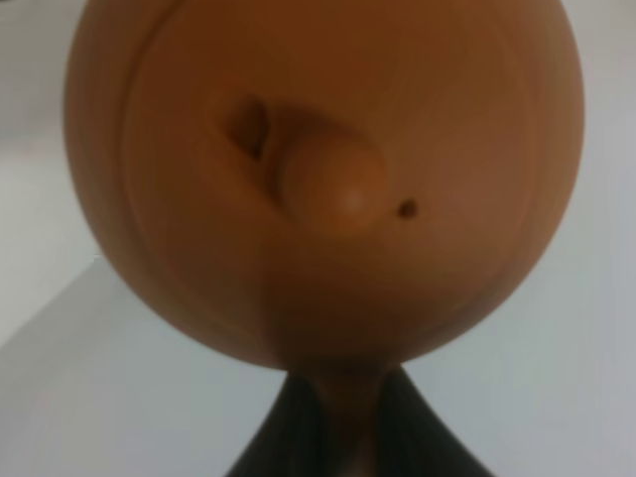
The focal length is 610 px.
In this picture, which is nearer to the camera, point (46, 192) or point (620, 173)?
point (46, 192)

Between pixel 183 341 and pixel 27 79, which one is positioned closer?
pixel 27 79

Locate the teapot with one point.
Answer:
(320, 177)

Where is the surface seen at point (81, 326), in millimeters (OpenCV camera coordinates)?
(-149, 55, 384)

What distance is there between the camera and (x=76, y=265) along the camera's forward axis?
33.8 cm

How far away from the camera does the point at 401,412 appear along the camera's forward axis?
95 millimetres

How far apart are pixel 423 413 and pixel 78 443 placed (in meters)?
0.338

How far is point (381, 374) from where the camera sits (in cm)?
10.9

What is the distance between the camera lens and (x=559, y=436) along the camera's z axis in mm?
355

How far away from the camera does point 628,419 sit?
1.159 ft

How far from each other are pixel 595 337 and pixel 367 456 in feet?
0.989

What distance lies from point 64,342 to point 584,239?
12.80 inches

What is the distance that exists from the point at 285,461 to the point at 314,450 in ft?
0.035

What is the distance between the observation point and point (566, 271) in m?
0.364

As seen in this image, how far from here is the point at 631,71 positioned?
0.374m

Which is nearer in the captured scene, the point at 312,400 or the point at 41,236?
the point at 312,400

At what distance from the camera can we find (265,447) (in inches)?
3.44

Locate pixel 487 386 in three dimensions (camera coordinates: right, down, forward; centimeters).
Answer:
(10.0, 8.8, 36.0)
